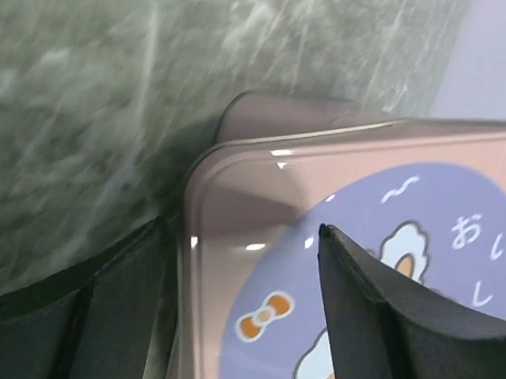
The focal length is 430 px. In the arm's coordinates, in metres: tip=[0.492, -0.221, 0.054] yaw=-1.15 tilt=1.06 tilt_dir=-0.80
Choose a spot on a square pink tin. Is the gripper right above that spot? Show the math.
Square pink tin: at (453, 202)
Spot straight below the gripper: (241, 231)
Error right in the image ≈ 0.075 m
Error up in the image ≈ -0.012 m (as if seen from straight overhead; perspective puts the point's pixel above the landing spot)
Image right, in the arm's axes = (cos(yaw), sin(yaw)) = (cos(-1.15), sin(-1.15)) = (0.408, -0.913)
Image up, in the arm's axes = (-sin(yaw), cos(yaw)) = (0.913, 0.408)
Move = error right · image right + error up · image up = 0.075 · (0.408, -0.913) + (-0.012) · (0.913, 0.408) = (0.020, -0.073) m
Target = tip + move = (0.492, -0.221) + (0.020, -0.073) = (0.512, -0.294) m
Distance to move = √(0.020² + (-0.073)²) = 0.076 m
Lined up (within 0.02 m)? 0.076 ≥ 0.02, so no
